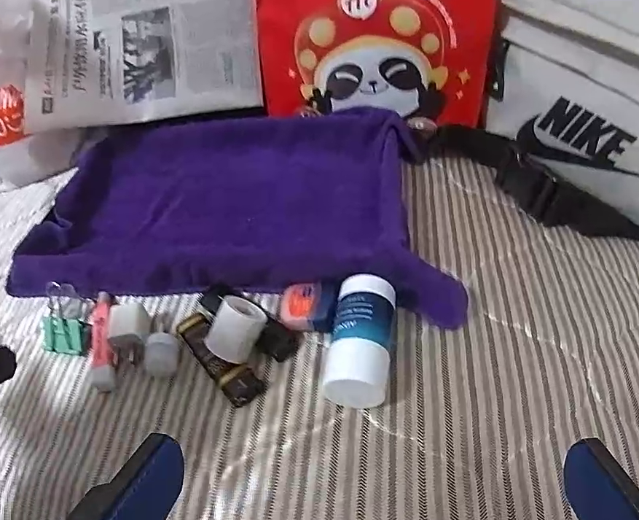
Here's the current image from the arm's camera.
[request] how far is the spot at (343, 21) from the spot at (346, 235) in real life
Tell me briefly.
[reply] ~21.1 centimeters
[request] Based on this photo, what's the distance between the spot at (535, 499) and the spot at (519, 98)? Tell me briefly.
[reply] Roughly 34.9 centimeters.
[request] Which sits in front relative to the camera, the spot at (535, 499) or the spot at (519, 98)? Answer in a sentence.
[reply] The spot at (535, 499) is closer.
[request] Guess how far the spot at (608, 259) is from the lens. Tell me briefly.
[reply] Roughly 31.8 centimeters.
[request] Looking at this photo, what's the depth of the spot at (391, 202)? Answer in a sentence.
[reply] It's about 33.3 centimeters away.
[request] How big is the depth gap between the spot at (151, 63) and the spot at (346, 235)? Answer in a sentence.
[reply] Depth difference is 7.9 centimeters.
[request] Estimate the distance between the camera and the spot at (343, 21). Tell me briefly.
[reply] Roughly 38.5 centimeters.
